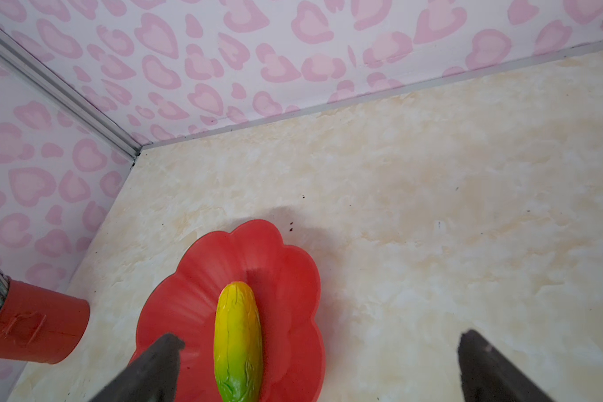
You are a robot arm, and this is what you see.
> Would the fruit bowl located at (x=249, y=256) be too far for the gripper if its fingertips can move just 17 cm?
yes
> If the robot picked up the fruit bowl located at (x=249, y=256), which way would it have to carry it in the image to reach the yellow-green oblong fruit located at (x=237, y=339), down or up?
down
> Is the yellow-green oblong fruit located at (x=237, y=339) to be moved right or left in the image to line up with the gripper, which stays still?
right
